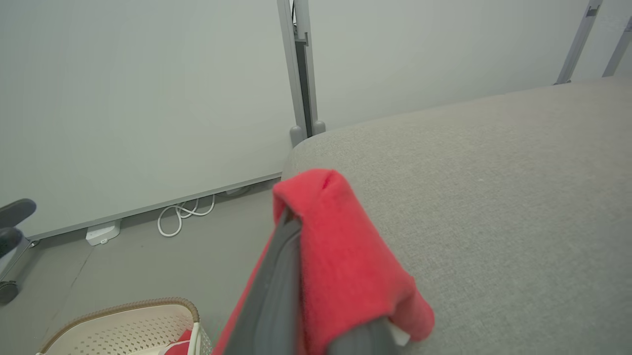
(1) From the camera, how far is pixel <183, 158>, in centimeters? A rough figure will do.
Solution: About 74 centimeters.
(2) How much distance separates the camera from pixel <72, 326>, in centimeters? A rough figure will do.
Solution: Somewhere near 41 centimeters.
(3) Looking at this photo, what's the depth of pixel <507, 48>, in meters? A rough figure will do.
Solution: Close to 0.81 meters.
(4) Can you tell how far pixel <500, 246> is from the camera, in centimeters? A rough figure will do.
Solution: Around 23 centimeters.
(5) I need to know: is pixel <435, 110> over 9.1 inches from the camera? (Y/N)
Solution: Y.
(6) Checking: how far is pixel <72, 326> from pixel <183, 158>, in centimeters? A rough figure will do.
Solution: Roughly 46 centimeters.
